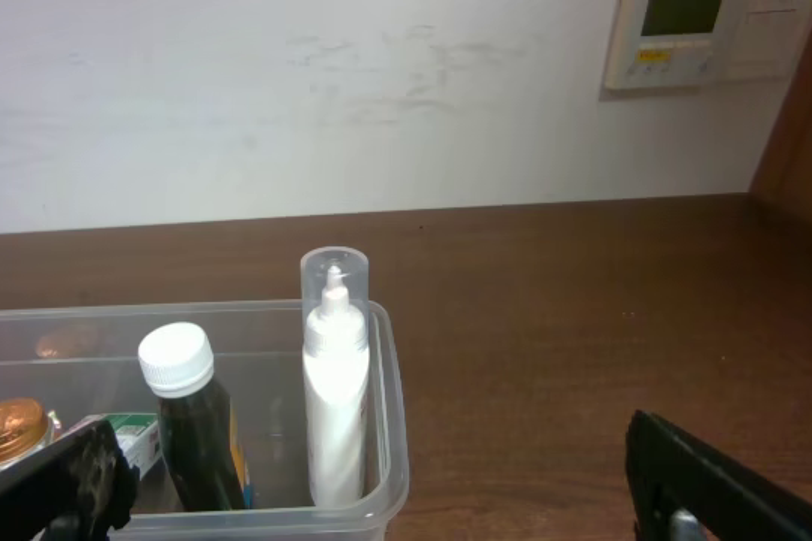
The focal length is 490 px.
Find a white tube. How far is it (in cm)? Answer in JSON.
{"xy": [334, 382], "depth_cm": 20.8}
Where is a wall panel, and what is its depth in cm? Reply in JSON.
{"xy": [696, 36], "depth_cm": 53.7}
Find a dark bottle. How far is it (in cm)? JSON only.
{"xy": [190, 414], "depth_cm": 20.0}
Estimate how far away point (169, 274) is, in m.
0.50
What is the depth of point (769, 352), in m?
0.37
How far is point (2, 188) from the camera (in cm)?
59.5
